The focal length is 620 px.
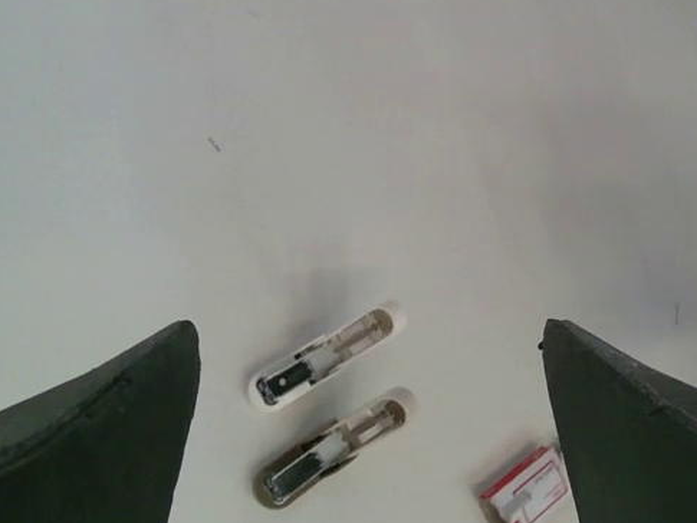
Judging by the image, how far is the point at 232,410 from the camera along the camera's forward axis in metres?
0.393

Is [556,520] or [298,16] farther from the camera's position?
[298,16]

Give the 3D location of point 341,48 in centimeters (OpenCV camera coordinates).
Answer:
(-0.6, -18.1, 52.5)

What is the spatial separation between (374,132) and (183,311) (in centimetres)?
21.3

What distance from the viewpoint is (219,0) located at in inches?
19.62

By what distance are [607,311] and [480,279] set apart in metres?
0.127

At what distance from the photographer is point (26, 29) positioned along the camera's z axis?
0.434 metres

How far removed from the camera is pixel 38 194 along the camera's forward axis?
39.9 cm

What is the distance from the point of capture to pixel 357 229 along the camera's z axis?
47.0 cm

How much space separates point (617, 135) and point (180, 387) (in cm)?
58.5

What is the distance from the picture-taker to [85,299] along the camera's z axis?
38.7cm

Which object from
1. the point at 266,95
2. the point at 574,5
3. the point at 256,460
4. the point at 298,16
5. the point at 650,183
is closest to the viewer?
the point at 256,460

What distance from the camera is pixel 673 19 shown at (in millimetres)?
719

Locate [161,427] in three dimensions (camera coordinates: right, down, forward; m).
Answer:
(-0.036, 0.033, 0.123)

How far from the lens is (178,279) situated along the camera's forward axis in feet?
1.346

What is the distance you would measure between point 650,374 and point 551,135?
1.678 ft

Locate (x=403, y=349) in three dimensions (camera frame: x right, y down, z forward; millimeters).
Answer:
(40, 64, 449)

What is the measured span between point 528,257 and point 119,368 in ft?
1.472

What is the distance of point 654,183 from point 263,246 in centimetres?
40.8

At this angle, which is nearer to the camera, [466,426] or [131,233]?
[131,233]

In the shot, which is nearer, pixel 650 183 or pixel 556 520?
pixel 556 520

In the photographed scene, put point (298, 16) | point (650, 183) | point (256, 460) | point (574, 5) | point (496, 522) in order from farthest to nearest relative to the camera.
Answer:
1. point (574, 5)
2. point (650, 183)
3. point (298, 16)
4. point (496, 522)
5. point (256, 460)

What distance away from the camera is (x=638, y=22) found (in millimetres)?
690
